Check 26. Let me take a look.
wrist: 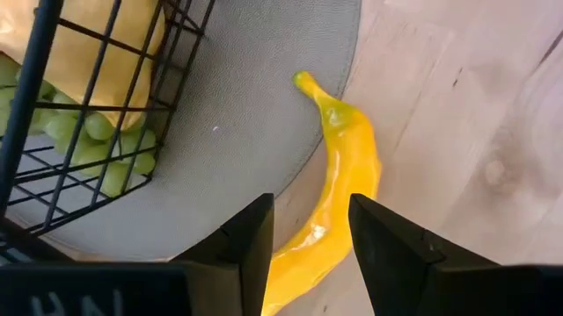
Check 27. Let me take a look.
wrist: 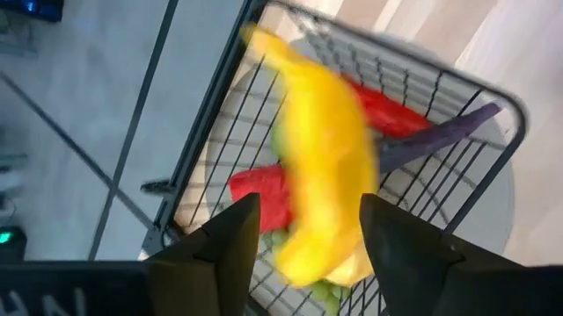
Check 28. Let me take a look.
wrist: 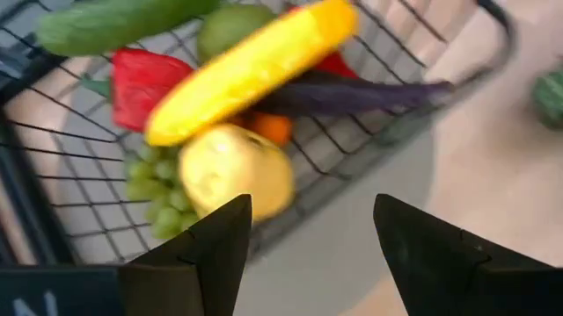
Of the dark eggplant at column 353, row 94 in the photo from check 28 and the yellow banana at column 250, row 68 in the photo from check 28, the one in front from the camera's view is the yellow banana.
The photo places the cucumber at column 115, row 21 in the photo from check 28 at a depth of 18.7 cm.
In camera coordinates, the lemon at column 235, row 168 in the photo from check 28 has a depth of 15.6 cm.
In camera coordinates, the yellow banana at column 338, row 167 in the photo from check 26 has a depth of 16.2 cm.
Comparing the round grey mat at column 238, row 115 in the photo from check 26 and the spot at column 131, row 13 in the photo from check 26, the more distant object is the round grey mat at column 238, row 115 in the photo from check 26.
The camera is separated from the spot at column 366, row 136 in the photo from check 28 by 26.1 cm.
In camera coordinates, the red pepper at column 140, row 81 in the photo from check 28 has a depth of 20.0 cm.
